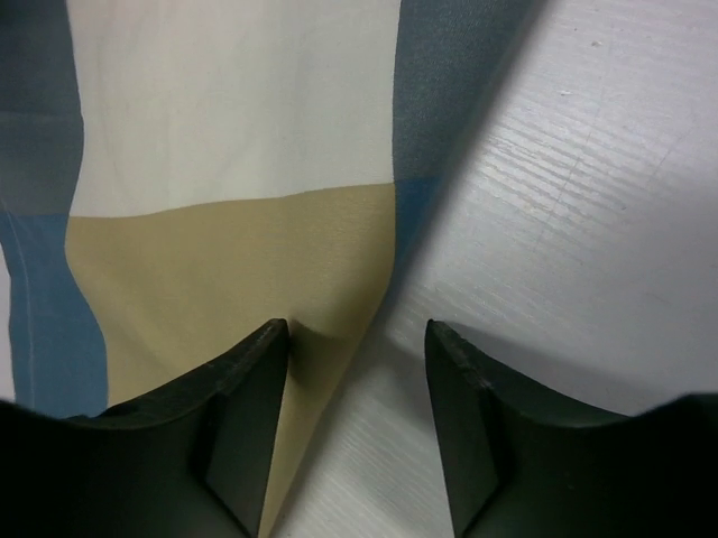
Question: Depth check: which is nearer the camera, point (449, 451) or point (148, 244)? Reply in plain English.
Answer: It looks like point (449, 451) is nearer.

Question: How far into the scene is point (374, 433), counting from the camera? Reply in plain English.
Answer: It's 16.3 centimeters away.

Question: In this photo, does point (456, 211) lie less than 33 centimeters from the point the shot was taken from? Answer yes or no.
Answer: Yes.

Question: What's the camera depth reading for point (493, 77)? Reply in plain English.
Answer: Around 13.3 centimeters.

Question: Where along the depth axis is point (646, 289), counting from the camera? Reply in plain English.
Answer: 11.9 centimeters.

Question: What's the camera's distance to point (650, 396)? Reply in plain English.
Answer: 12.0 centimeters.

